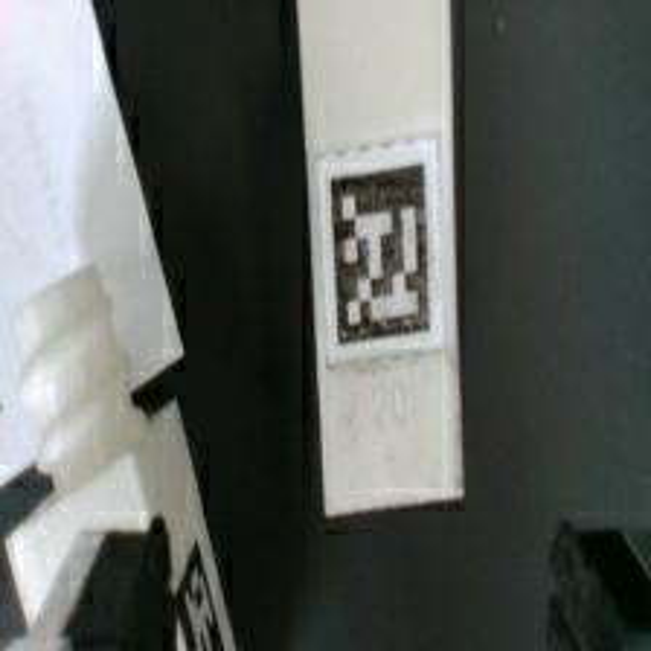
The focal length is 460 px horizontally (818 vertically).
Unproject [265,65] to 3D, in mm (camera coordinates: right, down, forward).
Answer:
(-16, -37, 117)

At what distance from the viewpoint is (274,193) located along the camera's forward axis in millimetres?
121

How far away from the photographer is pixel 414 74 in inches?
3.71

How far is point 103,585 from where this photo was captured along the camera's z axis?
7.0 centimetres

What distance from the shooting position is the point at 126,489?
97 mm

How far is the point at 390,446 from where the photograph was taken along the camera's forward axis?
0.325 feet

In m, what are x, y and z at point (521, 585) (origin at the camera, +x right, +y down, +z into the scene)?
(0.056, 0.044, 0.134)

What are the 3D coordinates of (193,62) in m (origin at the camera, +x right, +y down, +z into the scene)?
(-0.035, -0.037, 0.116)

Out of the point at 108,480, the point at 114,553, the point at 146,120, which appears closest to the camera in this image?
the point at 114,553

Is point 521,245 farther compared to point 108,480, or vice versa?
point 521,245

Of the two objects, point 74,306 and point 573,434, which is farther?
point 573,434

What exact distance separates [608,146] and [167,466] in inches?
4.88

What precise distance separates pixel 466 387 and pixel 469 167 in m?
0.03

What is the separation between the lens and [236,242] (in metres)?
0.12

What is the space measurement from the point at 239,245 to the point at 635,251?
10.8 cm

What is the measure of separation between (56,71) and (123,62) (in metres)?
0.02

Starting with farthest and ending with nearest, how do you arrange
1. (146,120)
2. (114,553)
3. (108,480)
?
(146,120), (108,480), (114,553)

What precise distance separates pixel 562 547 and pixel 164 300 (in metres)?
0.10

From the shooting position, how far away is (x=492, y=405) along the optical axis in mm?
129

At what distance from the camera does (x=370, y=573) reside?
0.434ft

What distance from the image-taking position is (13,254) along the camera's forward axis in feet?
0.39

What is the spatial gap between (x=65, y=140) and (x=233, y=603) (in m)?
0.08
